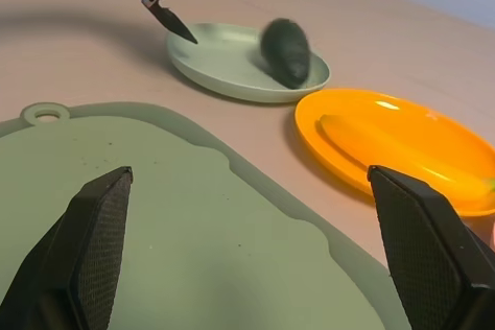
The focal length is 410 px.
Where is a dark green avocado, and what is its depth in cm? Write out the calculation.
Location: (285, 50)
Endpoints: (267, 63), (308, 42)
Size in pixels = √((308 - 267)² + (63 - 42)²) = 46 px
Real size ≈ 4.7 cm
Depth = focal length × real size / size in pixels = 410 × 4.7 / 46 = 41.9 cm
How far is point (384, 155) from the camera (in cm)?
30.7
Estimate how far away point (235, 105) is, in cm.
38.3
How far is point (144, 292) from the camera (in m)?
0.202
